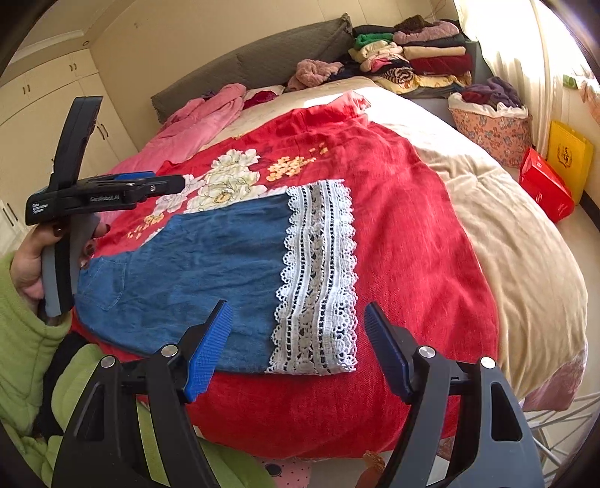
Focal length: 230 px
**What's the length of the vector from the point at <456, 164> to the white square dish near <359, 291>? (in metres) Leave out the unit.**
Not in this picture.

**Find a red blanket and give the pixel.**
<405, 240>

